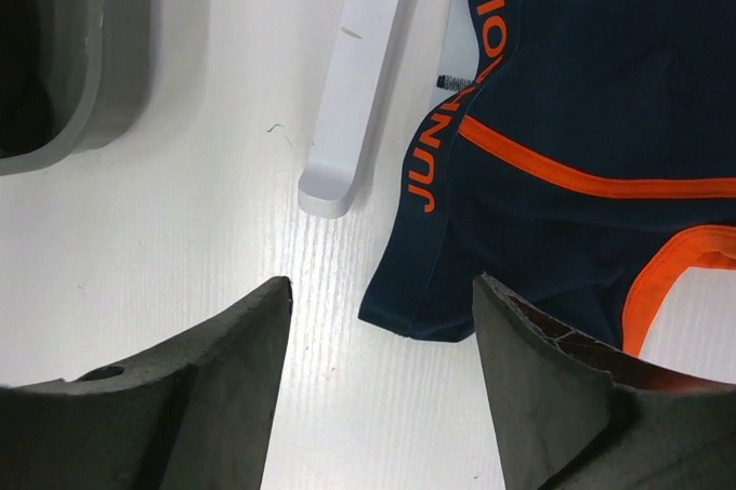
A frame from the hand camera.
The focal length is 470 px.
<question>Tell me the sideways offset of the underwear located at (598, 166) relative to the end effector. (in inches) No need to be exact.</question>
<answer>right by 4 in</answer>
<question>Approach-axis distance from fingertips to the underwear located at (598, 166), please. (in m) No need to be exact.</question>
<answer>0.08 m</answer>
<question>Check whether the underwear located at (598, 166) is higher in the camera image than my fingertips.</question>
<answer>yes</answer>
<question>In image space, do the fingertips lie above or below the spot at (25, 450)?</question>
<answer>above</answer>
